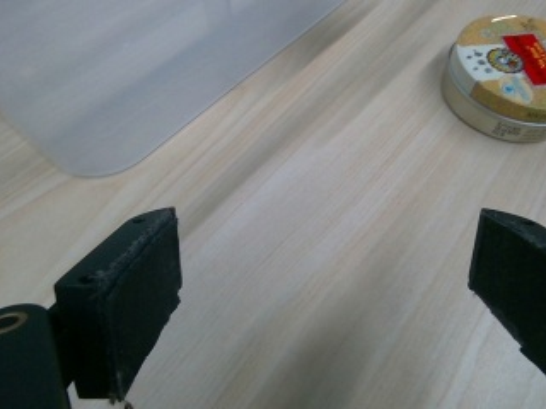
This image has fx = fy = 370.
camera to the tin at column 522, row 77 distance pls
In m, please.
0.167 m
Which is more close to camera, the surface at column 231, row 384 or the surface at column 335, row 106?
the surface at column 231, row 384
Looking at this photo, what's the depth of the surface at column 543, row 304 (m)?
0.070 m
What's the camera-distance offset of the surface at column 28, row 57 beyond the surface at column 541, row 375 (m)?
0.086 m
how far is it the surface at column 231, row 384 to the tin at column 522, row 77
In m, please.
0.185 m
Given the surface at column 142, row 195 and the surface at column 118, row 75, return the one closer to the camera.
the surface at column 142, row 195
